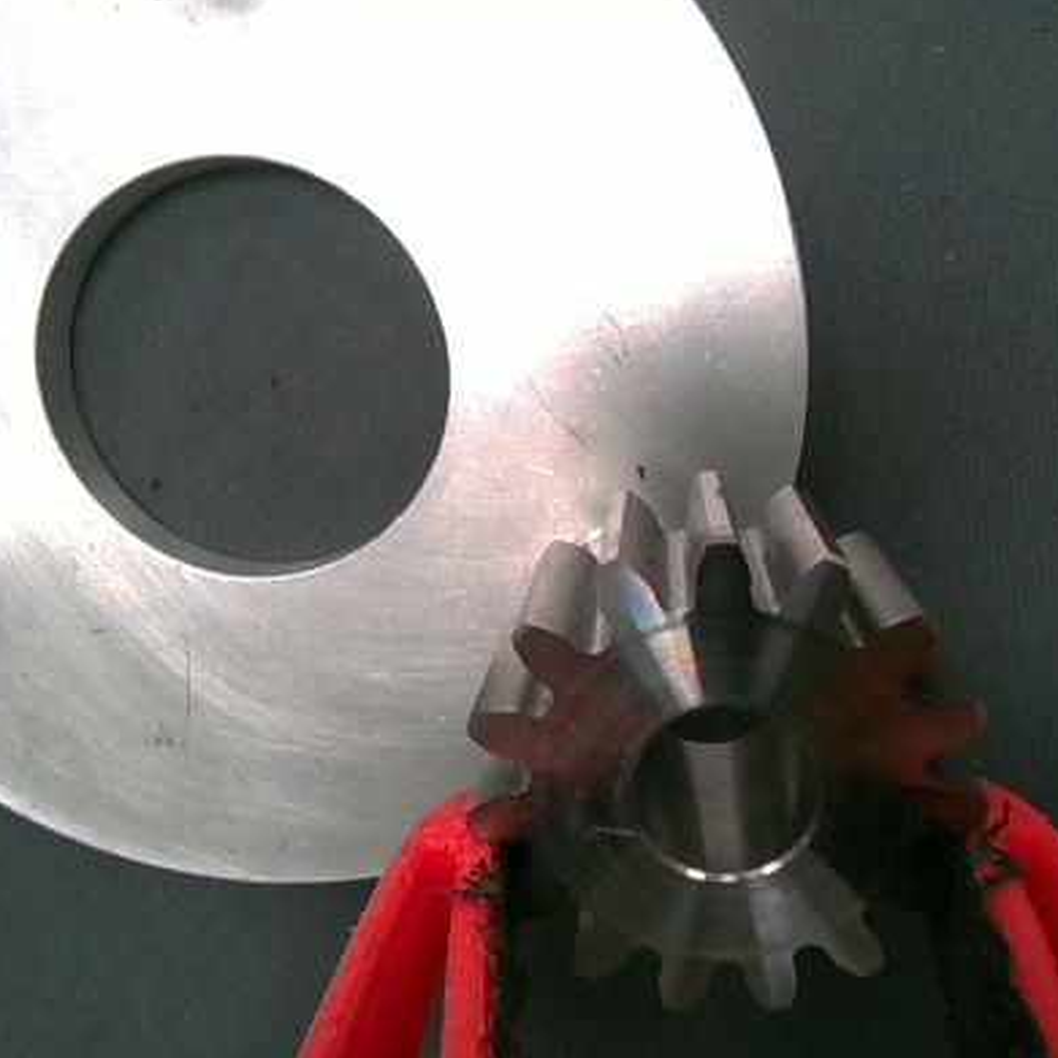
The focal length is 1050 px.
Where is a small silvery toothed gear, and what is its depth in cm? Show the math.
Location: (712, 725)
Edges: (546, 856), (928, 622)
Apparent size = √((928 − 546)² + (856 − 622)²) = 448 px
Real size ≈ 3.4 cm
Depth = focal length × real size / apparent size = 1050 × 3.4 / 448 = 8.0 cm
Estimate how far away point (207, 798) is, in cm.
14.0
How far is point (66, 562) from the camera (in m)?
0.133
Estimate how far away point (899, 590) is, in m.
0.079
